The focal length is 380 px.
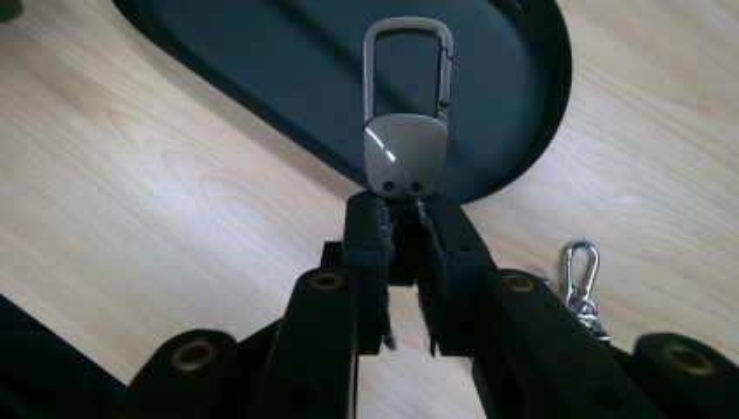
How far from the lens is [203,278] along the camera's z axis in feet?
0.802

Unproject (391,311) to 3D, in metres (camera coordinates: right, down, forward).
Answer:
(0.014, 0.065, 0.241)

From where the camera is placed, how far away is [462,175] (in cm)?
23.8

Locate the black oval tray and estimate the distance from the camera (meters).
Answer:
(262, 70), 0.241 meters

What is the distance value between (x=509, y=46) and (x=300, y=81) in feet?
0.437

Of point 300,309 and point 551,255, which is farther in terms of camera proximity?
point 551,255

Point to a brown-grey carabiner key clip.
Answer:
[406, 112]

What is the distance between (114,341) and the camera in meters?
0.247

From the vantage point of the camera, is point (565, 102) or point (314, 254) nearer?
point (565, 102)

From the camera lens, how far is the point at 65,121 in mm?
246

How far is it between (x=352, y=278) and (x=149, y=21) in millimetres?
253

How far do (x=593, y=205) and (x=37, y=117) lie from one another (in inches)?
14.30

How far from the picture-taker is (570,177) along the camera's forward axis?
23.8 centimetres

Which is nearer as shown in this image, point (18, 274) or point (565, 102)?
point (565, 102)

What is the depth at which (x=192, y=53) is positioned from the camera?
241 mm

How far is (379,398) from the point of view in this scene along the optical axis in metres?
0.242

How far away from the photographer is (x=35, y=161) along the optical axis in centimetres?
24.7

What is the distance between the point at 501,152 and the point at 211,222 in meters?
0.190

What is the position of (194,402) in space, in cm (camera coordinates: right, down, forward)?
(-2.3, 2.5, 4.9)
